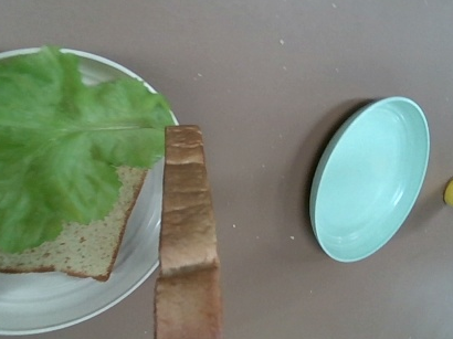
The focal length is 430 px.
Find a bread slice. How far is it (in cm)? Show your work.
Pixel: (187, 296)
Opposite edges: (156, 285), (219, 285)
Apparent span = 219 − 156 = 63 px
Actual span ≈ 1.9 cm
Distance = focal length × actual span ÷ apparent span = 430 × 1.9 ÷ 63 = 13.0 cm
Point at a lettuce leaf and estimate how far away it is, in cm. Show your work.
Pixel: (10, 161)
Opposite edges: (1, 62), (72, 221)
Apparent span = √((72 − 1)² + (221 − 62)²) = 174 px
Actual span ≈ 10.4 cm
Distance = focal length × actual span ÷ apparent span = 430 × 10.4 ÷ 174 = 25.7 cm
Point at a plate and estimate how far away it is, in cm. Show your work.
Pixel: (371, 171)
Opposite edges: (330, 255), (408, 98)
Apparent span = √((408 − 330)² + (255 − 98)²) = 175 px
Actual span ≈ 20.2 cm
Distance = focal length × actual span ÷ apparent span = 430 × 20.2 ÷ 175 = 49.6 cm
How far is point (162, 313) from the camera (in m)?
0.121
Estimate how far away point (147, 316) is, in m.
0.404
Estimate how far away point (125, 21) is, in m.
0.299
